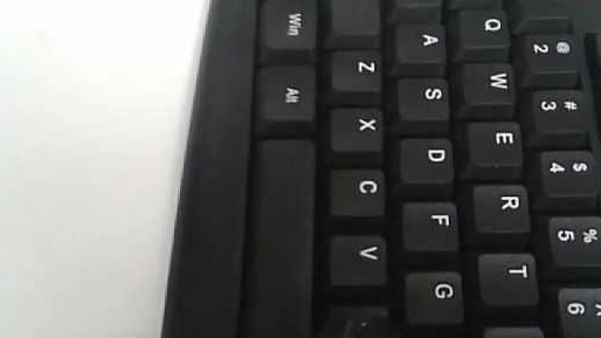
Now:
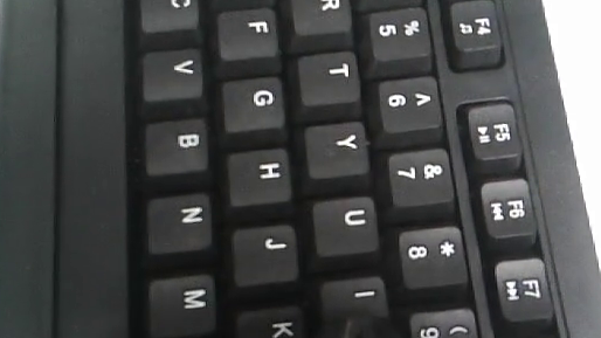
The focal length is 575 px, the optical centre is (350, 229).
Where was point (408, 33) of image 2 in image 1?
[586, 240]
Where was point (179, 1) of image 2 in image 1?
[366, 187]
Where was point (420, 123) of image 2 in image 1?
[599, 335]
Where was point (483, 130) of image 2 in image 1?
out of view
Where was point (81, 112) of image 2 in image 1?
[268, 288]
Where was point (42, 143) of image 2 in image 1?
[227, 313]
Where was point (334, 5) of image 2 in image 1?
[514, 204]
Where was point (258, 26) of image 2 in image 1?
[440, 218]
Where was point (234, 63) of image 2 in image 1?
[416, 253]
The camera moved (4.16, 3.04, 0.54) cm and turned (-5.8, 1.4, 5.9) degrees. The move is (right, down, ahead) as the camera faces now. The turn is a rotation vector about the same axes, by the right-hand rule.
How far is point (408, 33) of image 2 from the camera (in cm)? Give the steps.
Match in image 1: (586, 240)
Lens distortion: small
Corrected for the turn = (586, 240) rotated by (5.8, -1.4, -5.9) degrees = (568, 158)
Parallax in x = 568 − 408 = 160 px
Pixels from centre = 568 − 350 = 218 px
Depth = (focal length × move right − pixels from centre × move ahead) / parallax = (575 × 4.16 − 218 × 0.54) / 160 = (2392 − 117.72) / 160 = 2274.28 / 160 = 14.2 cm
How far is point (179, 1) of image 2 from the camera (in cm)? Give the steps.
Match in image 1: (366, 187)
Lens distortion: small
Corrected for the turn = (366, 187) rotated by (5.8, -1.4, -5.9) degrees = (345, 127)
Parallax in x = 345 − 179 = 166 px
Pixels from centre = 345 − 350 = -5 px
Depth = (focal length × move right − pixels from centre × move ahead) / parallax = (575 × 4.16 − (-5) × 0.54) / 166 = (2392 − (-2.7)) / 166 = 2394.7 / 166 = 14.4 cm
